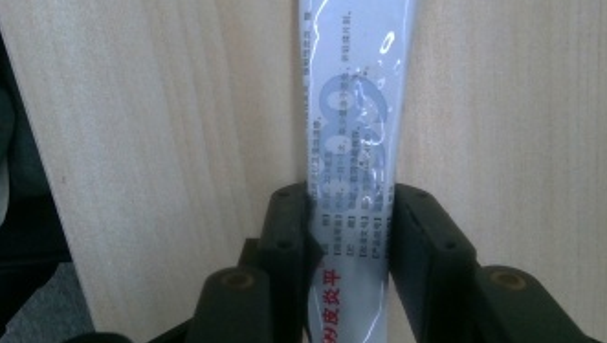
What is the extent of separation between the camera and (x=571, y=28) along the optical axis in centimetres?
10.2

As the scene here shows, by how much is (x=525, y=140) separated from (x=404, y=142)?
1.33 inches

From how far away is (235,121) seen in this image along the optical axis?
10.5 cm

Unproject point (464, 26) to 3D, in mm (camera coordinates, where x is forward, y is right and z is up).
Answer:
(101, 41, 37)

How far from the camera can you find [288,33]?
0.330ft

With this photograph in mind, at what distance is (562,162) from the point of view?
0.361 feet

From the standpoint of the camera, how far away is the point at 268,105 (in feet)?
0.342

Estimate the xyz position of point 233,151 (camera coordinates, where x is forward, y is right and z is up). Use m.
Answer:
(0.107, -0.018, 0.005)

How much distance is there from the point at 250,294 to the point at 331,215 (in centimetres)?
2.8

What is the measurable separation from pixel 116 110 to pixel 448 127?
0.087 m

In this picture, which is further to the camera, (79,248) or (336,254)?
(79,248)

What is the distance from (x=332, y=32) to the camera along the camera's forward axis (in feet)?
0.256

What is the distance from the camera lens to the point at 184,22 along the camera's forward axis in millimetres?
99

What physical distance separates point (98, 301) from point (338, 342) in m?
0.072

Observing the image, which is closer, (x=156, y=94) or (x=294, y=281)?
(x=294, y=281)

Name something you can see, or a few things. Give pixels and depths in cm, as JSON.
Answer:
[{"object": "silver-white tube", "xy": [354, 134], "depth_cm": 8.2}]

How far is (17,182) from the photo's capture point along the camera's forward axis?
0.231 meters

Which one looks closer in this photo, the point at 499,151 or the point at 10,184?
the point at 499,151
